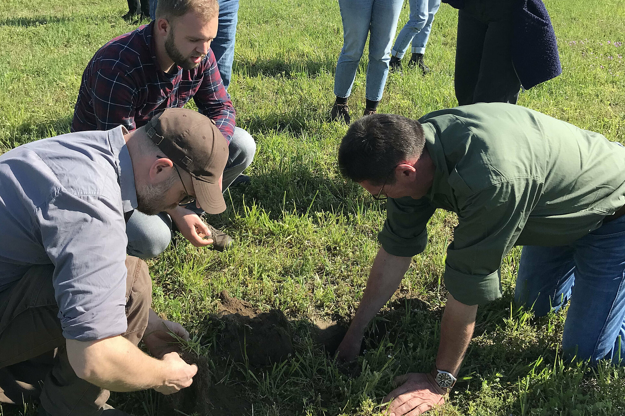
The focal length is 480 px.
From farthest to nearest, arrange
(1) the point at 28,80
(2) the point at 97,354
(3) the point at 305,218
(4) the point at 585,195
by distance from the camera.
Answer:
(1) the point at 28,80, (3) the point at 305,218, (4) the point at 585,195, (2) the point at 97,354

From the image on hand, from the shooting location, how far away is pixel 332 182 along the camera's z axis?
3.86 meters

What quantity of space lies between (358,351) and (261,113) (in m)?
2.83

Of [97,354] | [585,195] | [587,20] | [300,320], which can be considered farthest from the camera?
[587,20]

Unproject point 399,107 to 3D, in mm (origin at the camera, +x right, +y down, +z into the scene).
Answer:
(902, -1042, 5012)

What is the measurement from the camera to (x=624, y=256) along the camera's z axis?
7.70 feet

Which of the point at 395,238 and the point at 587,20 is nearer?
the point at 395,238

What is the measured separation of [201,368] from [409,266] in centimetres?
147

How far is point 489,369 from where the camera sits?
2525mm

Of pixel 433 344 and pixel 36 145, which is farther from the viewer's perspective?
pixel 433 344

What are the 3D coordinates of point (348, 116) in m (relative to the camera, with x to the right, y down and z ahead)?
(0.35, -0.89, 4.69)

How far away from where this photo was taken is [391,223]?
2.53m

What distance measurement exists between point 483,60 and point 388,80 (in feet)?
7.60

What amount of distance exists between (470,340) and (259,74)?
4111 mm

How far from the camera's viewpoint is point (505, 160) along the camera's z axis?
6.30 ft

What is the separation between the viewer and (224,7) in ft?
12.1

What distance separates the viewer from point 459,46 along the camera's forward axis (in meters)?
3.71

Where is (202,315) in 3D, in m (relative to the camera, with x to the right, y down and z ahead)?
(-0.62, 0.60, 2.70)

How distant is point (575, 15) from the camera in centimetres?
932

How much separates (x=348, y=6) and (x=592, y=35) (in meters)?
5.98

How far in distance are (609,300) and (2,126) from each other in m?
4.79

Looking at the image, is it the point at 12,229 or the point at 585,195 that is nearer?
the point at 12,229

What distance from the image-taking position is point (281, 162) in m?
3.94
